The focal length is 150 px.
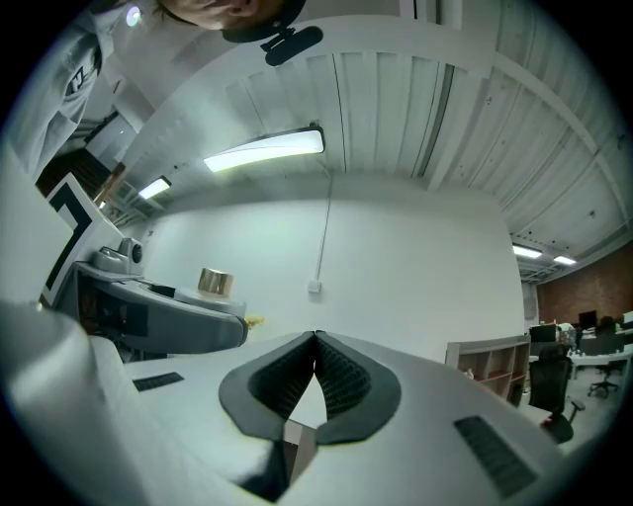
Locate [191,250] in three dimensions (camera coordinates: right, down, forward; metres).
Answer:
(-1.564, -0.030, 1.545)

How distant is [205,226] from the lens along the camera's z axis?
164.6 cm

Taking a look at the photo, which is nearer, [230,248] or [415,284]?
[415,284]

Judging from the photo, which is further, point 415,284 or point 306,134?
point 415,284

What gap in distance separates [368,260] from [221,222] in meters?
1.67

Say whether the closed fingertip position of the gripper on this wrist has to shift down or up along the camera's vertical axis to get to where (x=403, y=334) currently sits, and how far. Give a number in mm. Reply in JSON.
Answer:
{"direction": "down", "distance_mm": 492}

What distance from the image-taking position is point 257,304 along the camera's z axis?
1121mm

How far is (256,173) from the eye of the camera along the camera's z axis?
167.7cm

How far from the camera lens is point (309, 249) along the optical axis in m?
1.23

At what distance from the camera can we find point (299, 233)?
1308 mm

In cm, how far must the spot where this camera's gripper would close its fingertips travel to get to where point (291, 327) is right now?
103.7

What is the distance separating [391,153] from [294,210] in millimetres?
1125

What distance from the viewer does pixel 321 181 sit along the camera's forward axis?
5.008 ft

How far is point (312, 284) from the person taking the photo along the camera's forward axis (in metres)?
1.06

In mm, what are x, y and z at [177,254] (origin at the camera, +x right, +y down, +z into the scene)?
(-1882, 21, 1589)

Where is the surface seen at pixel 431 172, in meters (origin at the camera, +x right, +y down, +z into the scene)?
(1.192, -0.838, 1.219)

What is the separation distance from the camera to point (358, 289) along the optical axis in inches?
40.38

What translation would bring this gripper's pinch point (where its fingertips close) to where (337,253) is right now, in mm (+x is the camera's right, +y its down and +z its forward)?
(170, -48, 1059)

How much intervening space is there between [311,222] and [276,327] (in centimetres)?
91.6

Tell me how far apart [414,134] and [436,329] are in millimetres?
1604

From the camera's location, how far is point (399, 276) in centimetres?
100.5

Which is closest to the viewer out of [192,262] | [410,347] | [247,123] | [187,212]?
[410,347]

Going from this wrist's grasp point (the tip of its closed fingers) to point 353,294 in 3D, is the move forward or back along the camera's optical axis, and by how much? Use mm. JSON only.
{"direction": "forward", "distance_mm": 912}

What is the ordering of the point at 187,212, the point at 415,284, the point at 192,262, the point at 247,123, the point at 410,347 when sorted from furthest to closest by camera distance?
the point at 187,212 → the point at 192,262 → the point at 247,123 → the point at 415,284 → the point at 410,347

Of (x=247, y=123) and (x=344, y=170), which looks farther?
(x=344, y=170)

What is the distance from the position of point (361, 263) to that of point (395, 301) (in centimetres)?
36.8

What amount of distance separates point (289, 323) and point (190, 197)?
9.035ft
